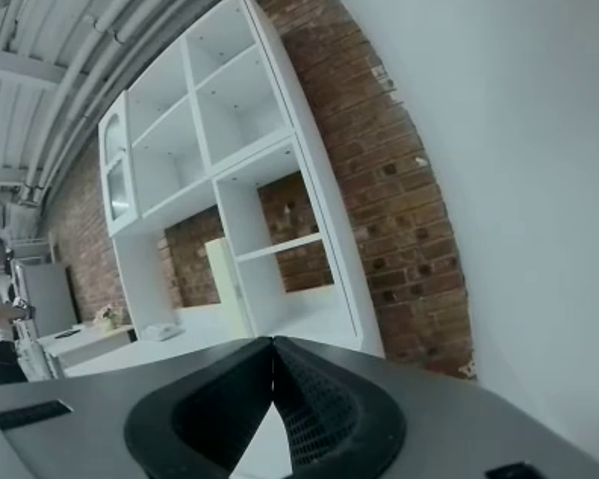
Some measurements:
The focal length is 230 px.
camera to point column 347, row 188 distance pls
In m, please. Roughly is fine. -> 0.76 metres
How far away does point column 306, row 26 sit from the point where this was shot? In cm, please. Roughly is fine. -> 73 centimetres
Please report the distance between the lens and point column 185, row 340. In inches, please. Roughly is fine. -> 30 inches
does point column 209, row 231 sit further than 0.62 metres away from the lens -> Yes
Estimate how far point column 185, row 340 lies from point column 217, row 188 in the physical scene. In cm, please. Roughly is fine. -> 58 centimetres
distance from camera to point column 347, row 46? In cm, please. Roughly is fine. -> 69 centimetres
